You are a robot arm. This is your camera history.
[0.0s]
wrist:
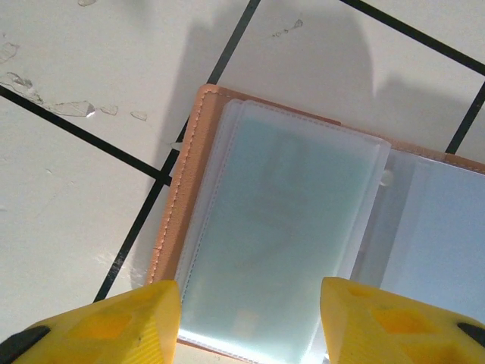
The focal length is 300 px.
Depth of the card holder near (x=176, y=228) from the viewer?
12.4 cm
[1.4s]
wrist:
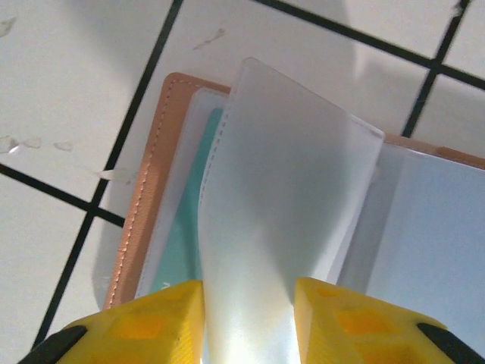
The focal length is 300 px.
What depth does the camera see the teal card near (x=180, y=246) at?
11.4 cm
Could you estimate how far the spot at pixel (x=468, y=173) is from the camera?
10.8 cm
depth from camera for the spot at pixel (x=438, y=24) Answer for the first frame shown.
12.0 cm
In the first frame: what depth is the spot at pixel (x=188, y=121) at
12.2 cm
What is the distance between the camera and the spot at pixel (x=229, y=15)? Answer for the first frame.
12.3 cm
